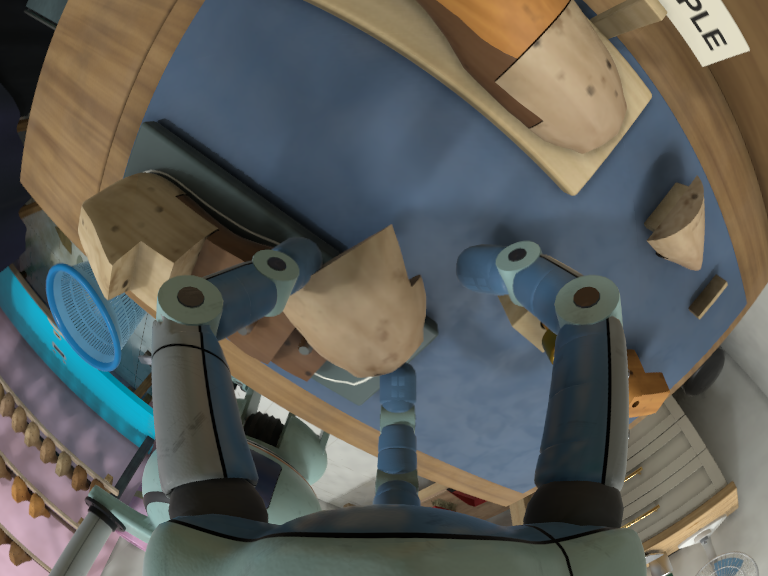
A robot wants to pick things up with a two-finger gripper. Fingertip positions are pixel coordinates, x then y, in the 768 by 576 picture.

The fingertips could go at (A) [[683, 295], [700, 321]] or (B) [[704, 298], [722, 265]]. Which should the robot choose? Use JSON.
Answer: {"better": "A", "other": "finger_hits_object"}

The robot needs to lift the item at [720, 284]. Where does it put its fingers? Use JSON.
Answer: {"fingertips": [[680, 323], [727, 268]]}

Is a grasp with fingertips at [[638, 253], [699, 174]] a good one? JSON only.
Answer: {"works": true}

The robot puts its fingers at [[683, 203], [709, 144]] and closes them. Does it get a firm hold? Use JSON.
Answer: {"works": false, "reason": "finger_hits_object"}

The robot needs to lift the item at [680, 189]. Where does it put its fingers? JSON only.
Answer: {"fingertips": [[664, 274], [702, 164]]}

